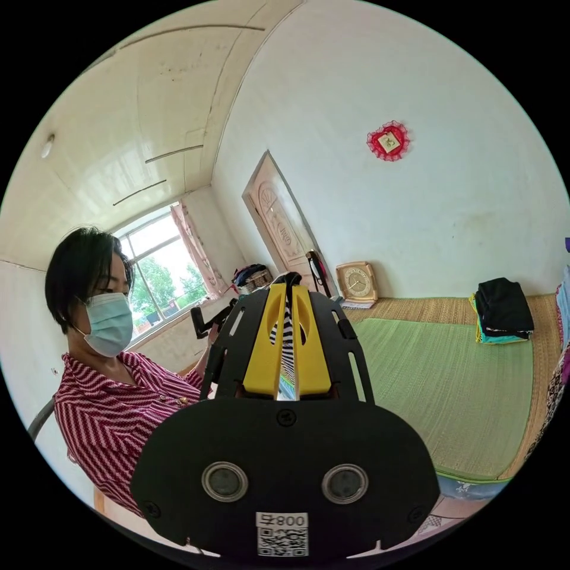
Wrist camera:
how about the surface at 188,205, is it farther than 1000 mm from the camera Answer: yes
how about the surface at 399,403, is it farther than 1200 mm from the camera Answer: no
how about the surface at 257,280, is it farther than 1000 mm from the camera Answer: yes
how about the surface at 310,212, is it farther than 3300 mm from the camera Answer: no
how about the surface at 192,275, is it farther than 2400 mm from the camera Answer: yes
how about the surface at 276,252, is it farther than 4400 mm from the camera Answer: no
